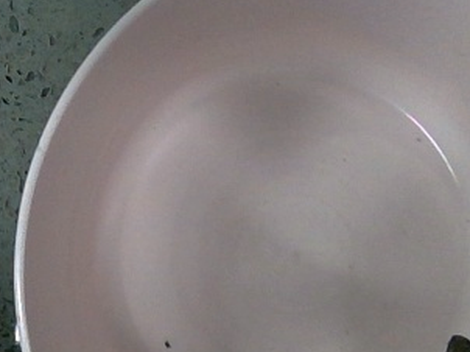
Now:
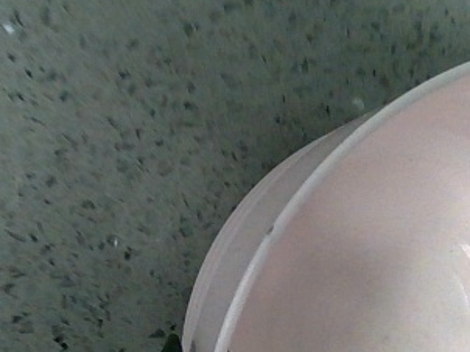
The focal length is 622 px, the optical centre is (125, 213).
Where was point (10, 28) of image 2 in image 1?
out of view
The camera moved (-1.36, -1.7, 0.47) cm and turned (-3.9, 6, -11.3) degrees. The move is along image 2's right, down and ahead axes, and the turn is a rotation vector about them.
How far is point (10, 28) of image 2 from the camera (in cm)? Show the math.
Same point in image 1: out of view, so can't triangulate
Depth by eye ≈ 13.2 cm
